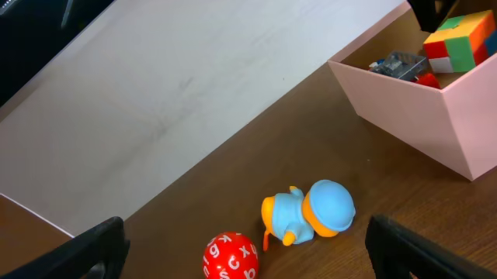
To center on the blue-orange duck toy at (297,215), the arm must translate right.
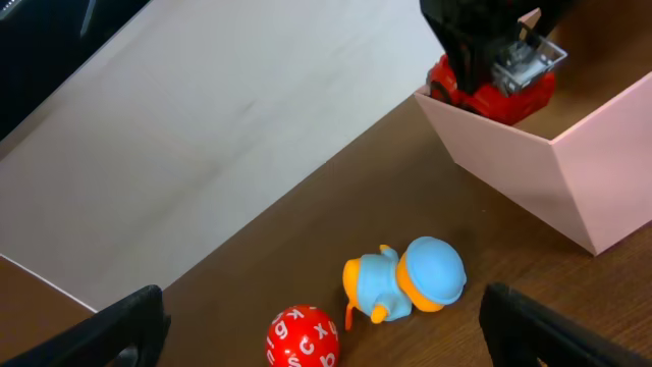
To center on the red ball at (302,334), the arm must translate left.
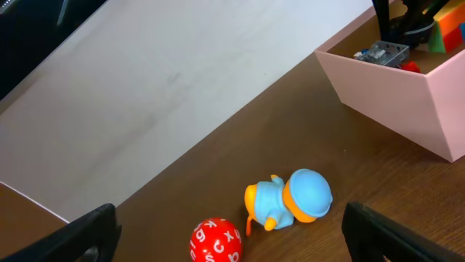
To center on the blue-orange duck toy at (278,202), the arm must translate right.
